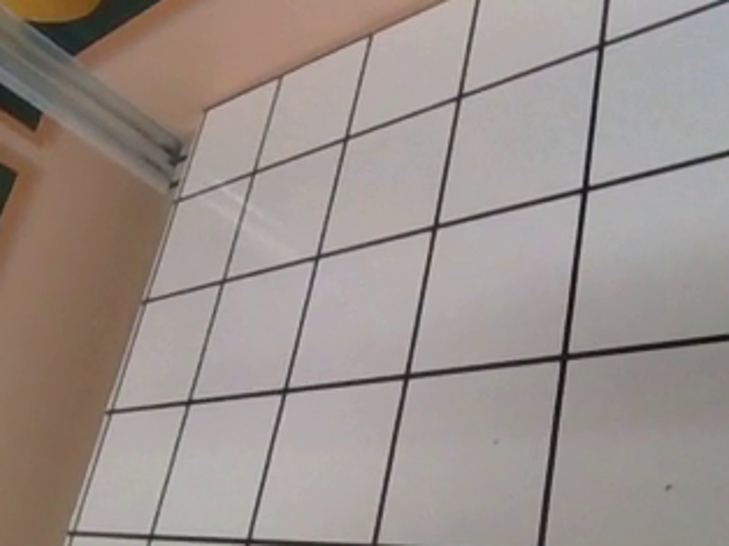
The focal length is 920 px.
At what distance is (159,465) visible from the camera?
25.25 inches

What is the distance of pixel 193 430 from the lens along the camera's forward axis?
0.634m

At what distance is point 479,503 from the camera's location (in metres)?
0.452

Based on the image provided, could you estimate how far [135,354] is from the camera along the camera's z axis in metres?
0.734

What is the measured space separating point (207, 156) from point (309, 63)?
122 millimetres

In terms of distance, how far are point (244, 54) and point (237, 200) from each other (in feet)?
0.426

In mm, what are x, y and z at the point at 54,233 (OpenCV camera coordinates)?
(-278, -35, 810)

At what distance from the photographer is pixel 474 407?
485 mm

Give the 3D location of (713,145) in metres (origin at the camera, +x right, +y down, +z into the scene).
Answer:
(0.171, -0.062, 0.471)

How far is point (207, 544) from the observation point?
1.857 feet

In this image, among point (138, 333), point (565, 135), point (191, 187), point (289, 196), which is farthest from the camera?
point (191, 187)

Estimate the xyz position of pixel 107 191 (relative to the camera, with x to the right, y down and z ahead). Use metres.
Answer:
(-0.243, -0.076, 0.862)

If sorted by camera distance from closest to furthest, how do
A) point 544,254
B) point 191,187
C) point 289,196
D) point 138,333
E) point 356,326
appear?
point 544,254 < point 356,326 < point 289,196 < point 138,333 < point 191,187

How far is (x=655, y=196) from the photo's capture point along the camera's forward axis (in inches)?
18.83

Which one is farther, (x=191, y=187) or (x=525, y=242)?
(x=191, y=187)

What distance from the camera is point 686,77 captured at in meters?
0.504

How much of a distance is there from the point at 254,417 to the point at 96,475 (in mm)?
173

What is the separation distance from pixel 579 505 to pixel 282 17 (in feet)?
1.541

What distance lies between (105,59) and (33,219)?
0.512 feet

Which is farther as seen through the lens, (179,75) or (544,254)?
(179,75)

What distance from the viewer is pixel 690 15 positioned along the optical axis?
1.716ft

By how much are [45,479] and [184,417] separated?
7.24 inches

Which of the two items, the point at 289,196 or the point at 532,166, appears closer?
the point at 532,166
